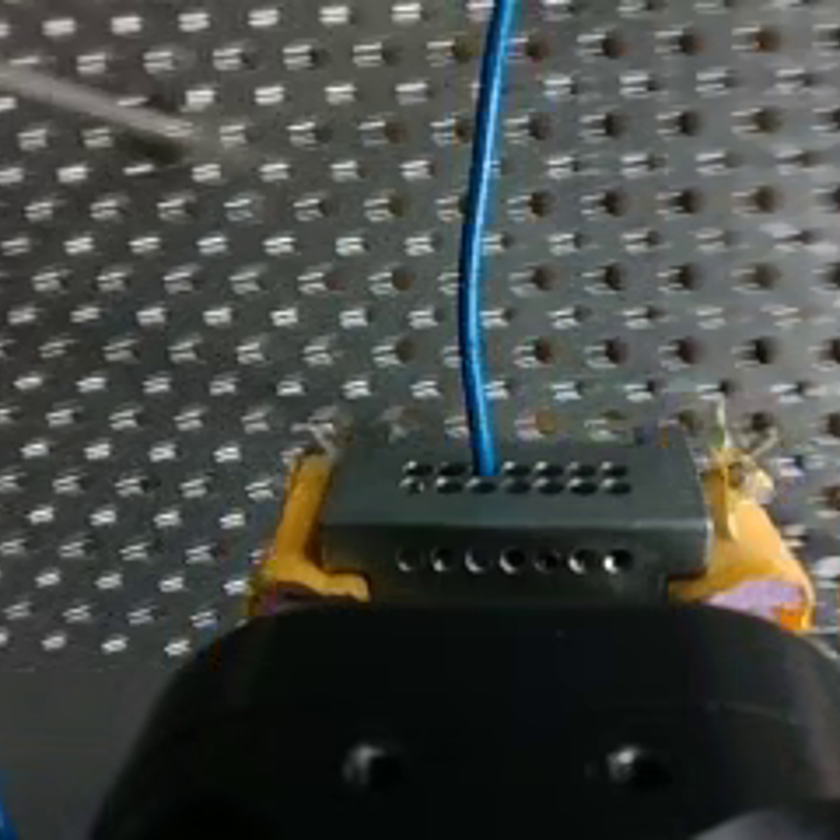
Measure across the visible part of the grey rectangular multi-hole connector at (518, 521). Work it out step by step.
Physical size ≈ 4.2 cm
Endpoints: (323, 521), (708, 521)
Size in the image = 708 - 323 = 385 px
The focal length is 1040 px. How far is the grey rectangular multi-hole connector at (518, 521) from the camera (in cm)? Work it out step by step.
Distance from the camera = focal length * physical size / size in the image = 1040 * 4.2 / 385 = 11.3 cm
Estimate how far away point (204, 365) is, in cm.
30.2
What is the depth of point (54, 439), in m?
0.31
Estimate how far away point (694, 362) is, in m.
0.28
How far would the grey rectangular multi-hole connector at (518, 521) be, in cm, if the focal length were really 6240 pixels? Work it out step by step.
Distance from the camera = focal length * physical size / size in the image = 6240 * 4.2 / 385 = 68.1 cm
